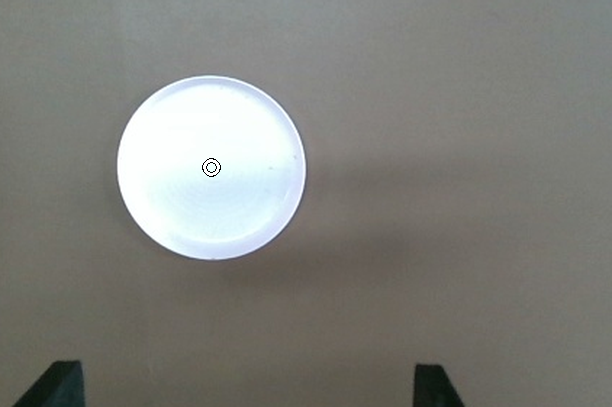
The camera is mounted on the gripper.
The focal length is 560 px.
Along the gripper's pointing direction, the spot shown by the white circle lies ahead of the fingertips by 16 inches.
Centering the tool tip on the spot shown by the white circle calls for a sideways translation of 3 inches left.
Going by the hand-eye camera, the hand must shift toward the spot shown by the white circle up.
